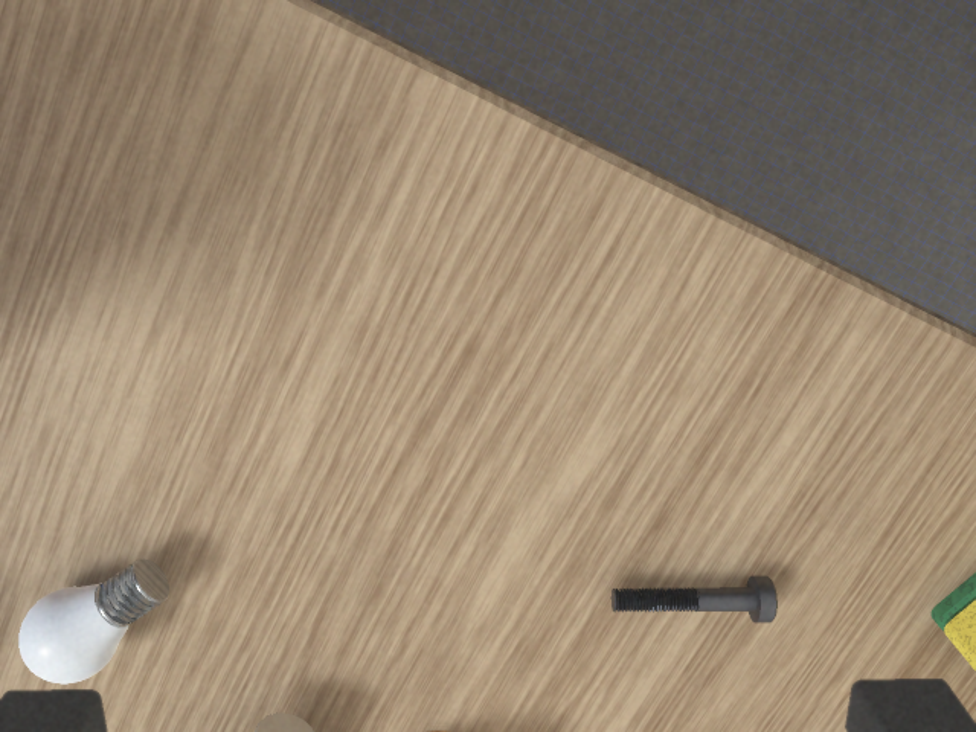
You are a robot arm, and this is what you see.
what sideways move puts the gripper in line with the bulb? [inches] -> left 3.5
In the left-right direction, how far is the bolt at (703, 600) from the fingers? [inches] -> right 2.2
To get my fingers lined up with point (615, 572), which way and how far do I move sideways? [inches] -> right 1.4
